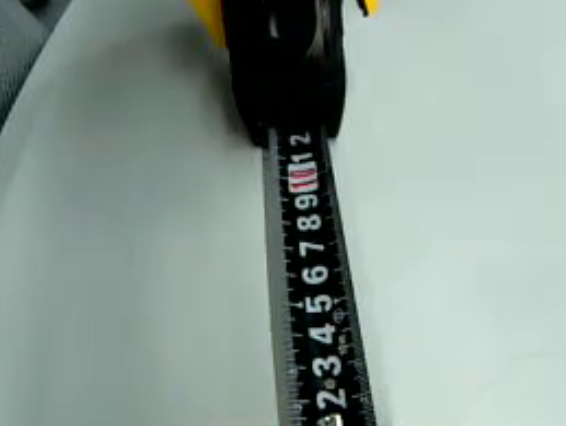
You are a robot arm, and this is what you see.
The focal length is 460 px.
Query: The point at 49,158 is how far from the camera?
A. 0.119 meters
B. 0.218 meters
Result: B
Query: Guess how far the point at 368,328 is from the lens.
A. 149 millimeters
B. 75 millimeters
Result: A
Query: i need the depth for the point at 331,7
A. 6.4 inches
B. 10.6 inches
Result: A
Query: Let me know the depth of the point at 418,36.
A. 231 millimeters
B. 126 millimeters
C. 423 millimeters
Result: A
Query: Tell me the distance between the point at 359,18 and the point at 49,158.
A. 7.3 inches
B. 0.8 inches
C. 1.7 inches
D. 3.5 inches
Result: A
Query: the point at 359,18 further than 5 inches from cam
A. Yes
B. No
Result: A
